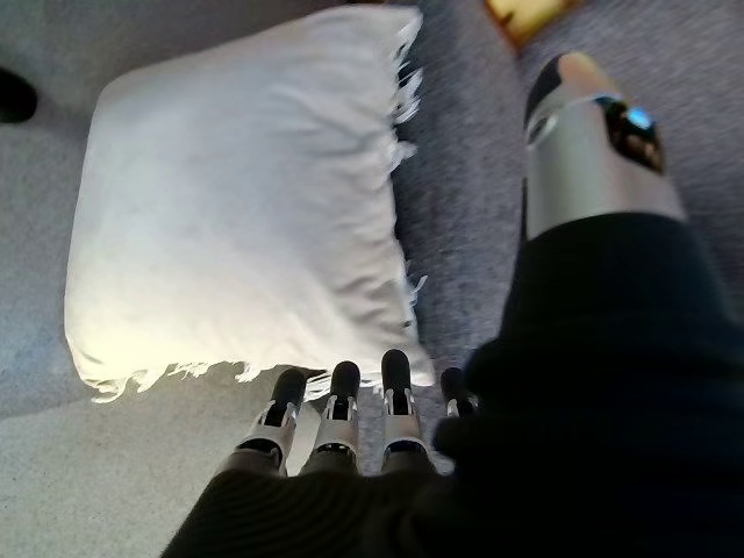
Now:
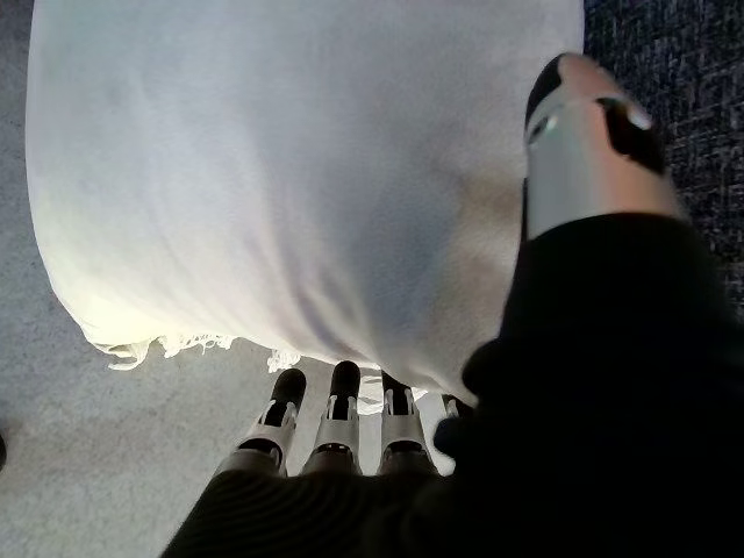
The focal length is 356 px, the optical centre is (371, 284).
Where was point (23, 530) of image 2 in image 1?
out of view
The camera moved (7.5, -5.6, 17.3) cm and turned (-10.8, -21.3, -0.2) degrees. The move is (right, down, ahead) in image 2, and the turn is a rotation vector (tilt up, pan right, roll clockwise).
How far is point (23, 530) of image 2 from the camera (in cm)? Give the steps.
In image 1: out of view, so can't triangulate
Depth ≈ 29.4 cm
